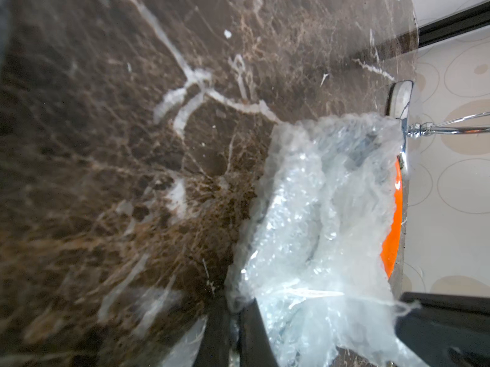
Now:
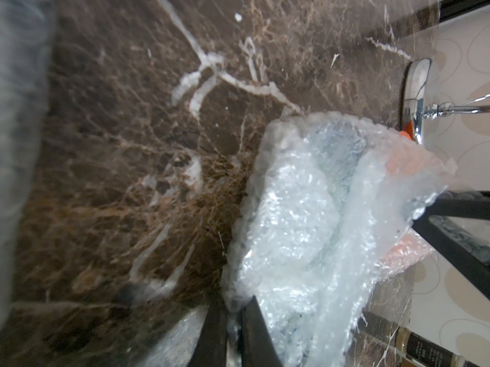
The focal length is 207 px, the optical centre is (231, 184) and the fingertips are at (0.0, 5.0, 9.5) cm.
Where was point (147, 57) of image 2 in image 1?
[126, 71]
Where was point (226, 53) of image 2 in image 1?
[214, 70]
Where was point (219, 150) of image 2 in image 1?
[205, 171]
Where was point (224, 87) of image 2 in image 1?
[212, 105]
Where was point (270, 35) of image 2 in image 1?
[260, 53]
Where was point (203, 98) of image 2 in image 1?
[188, 116]
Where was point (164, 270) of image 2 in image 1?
[139, 306]
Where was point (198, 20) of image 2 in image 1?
[185, 35]
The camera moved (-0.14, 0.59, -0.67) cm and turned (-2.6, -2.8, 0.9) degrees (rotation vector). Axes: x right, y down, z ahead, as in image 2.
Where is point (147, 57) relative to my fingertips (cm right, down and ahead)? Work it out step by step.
Same point in image 1: (126, 71)
Lens distortion: small
With the camera's turn undone = (126, 71) rotated by (2.6, 2.8, -0.9) degrees = (134, 63)
Shift in x = 134 − 147 = -13 px
Pixels from centre = 134 − 231 = -97 px
Depth = (focal length × move right − pixels from centre × move ahead) / shift = (207 × (-0.14) − (-97) × (-0.67)) / (-13) = (-28.98 − 64.99) / (-13) = -93.97 / (-13) = 7.2 cm
Right of the camera ≈ -2.9 cm
Down from the camera ≈ -4.2 cm
From the fingertips = (right, down, depth) − fingertips = (-2.9, -4.2, 7.2) − (0.0, 5.0, 9.5) = (-2.9, -9.2, -2.3) cm
Would closing now pinch that exact spot? no
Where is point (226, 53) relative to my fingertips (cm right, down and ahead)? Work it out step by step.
Same point in image 1: (214, 70)
Lens distortion: small
With the camera's turn undone = (214, 70) rotated by (2.6, 2.8, -0.9) degrees = (222, 58)
Shift in y = 58 − 53 = 5 px, too small to triangulate
Depth ≈ 10.0 cm
Right of the camera ≈ -0.2 cm
Down from the camera ≈ -5.9 cm
From the fingertips = (right, down, depth) − fingertips = (-0.2, -5.9, 10.0) − (0.0, 5.0, 9.5) = (-0.2, -10.9, 0.5) cm
Would closing now pinch that exact spot? no
